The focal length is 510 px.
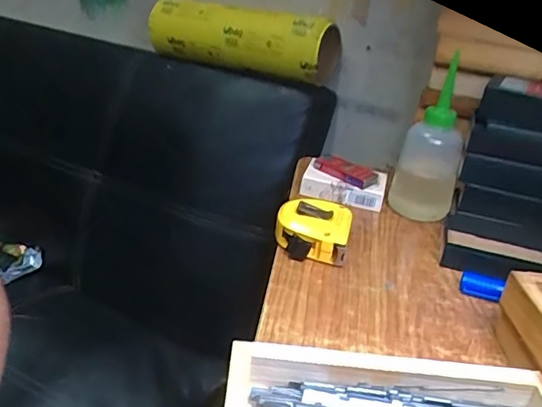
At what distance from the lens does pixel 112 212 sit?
956 millimetres

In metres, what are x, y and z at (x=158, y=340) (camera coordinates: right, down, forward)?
(-0.195, 0.236, 0.886)

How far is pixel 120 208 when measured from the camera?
943 millimetres

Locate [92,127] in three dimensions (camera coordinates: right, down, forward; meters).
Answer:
(-0.340, -0.145, 0.975)

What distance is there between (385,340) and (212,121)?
1.882 ft

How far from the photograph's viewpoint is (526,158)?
482 mm

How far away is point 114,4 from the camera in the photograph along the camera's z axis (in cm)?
105.4

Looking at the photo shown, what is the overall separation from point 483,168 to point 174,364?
583 mm

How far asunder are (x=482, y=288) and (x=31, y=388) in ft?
2.014

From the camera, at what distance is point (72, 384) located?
749 millimetres

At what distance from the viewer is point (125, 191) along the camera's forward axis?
3.057ft

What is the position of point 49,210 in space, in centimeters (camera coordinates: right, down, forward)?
(-43.8, 1.5, 101.5)

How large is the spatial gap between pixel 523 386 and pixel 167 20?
0.800m

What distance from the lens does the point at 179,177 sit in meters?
0.896

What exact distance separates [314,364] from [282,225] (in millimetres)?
173

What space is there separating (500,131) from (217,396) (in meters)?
0.553

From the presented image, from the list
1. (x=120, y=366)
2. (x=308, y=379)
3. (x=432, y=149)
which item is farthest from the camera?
(x=120, y=366)

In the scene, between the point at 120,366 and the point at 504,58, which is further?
the point at 120,366

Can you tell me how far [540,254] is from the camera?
1.659 ft

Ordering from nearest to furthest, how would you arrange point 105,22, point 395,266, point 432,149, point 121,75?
1. point 395,266
2. point 432,149
3. point 121,75
4. point 105,22

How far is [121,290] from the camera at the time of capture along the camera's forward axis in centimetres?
100.6

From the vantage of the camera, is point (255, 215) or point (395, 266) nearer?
point (395, 266)
